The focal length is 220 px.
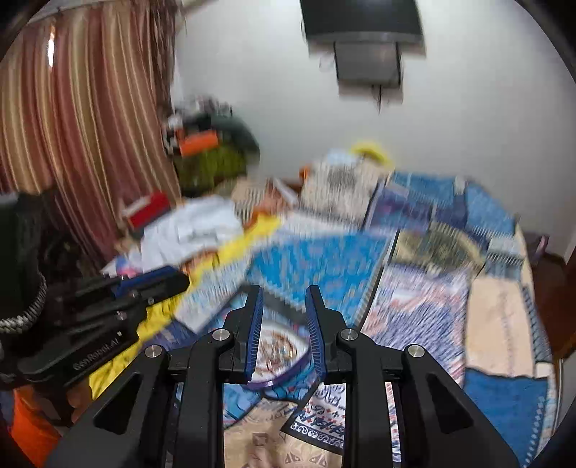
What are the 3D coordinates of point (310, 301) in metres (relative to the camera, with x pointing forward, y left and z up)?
(0.106, -0.015, -0.031)

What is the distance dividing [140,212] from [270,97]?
3.953ft

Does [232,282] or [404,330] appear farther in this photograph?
[232,282]

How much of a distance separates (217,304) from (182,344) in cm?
10.0

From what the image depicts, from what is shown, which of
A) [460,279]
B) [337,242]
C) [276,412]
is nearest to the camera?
[276,412]

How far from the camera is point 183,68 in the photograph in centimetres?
153.7

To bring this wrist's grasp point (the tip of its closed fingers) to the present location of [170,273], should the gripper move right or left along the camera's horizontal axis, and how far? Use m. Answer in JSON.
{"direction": "left", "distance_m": 0.087}

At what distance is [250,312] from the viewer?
0.096m

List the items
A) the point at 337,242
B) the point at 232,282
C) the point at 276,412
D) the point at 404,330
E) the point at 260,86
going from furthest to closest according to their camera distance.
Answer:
the point at 260,86, the point at 337,242, the point at 232,282, the point at 404,330, the point at 276,412

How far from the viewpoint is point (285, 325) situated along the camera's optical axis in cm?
27.8

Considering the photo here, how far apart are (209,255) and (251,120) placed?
4.420 ft

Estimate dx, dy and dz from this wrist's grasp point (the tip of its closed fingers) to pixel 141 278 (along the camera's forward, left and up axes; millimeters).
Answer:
(15, 108, 6)

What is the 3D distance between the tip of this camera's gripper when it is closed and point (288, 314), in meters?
0.212

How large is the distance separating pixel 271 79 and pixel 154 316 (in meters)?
1.625

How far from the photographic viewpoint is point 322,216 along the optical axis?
0.637 meters

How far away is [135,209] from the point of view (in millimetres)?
1010

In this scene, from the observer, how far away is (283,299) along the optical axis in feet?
1.134

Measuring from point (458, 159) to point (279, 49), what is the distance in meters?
1.416

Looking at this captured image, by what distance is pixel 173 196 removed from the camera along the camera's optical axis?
171.4cm

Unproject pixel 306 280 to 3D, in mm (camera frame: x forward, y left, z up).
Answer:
(374, -44, -73)

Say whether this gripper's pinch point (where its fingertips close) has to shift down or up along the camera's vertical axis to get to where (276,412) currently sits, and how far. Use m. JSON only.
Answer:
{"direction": "down", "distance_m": 0.143}

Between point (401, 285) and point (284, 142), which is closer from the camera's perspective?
point (401, 285)

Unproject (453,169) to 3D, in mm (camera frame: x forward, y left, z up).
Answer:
(1069, -1122, 450)

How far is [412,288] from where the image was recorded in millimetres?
309

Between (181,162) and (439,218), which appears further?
(181,162)

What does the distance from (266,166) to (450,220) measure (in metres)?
1.527

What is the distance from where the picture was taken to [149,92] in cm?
134.3
